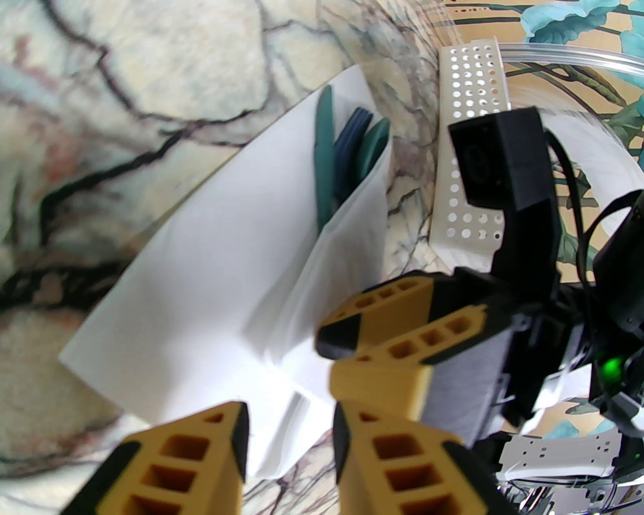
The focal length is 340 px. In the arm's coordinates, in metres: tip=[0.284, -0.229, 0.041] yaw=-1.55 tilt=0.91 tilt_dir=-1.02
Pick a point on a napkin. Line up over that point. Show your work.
Napkin: at (201, 282)
Spot straight below the gripper: (207, 370)
Offset right in the image ≈ 0.000 m
Offset up in the image ≈ 0.032 m
Image right, in the arm's axes = (cos(yaw), sin(yaw)) = (cos(-1.55), sin(-1.55)) = (0.021, -1.000)
Image up, in the arm's axes = (-sin(yaw), cos(yaw)) = (1.000, 0.021)
Move = offset right × image right + offset up × image up = 0.000 × (0.021, -1.000) + 0.032 × (1.000, 0.021) = (0.032, 0.001) m
New position = tip + move = (0.284, -0.229) + (0.032, 0.001) = (0.316, -0.228) m
Distance to move = √(0.032² + 0.001²) = 0.032 m
Already lined up (within 0.02 m)? 0.032 ≥ 0.02, so no
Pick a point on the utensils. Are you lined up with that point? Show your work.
Utensils: at (326, 150)
Spot straight below the gripper: (207, 370)
Offset right in the image ≈ 0.067 m
Offset up in the image ≈ 0.088 m
Image right, in the arm's axes = (cos(yaw), sin(yaw)) = (cos(-1.55), sin(-1.55)) = (0.021, -1.000)
Image up, in the arm's axes = (-sin(yaw), cos(yaw)) = (1.000, 0.021)
Move = offset right × image right + offset up × image up = 0.067 × (0.021, -1.000) + 0.088 × (1.000, 0.021) = (0.089, -0.065) m
New position = tip + move = (0.284, -0.229) + (0.089, -0.065) = (0.373, -0.294) m
Distance to move = √(0.089² + (-0.065)²) = 0.110 m
Lined up (within 0.02 m)? 0.110 ≥ 0.02, so no
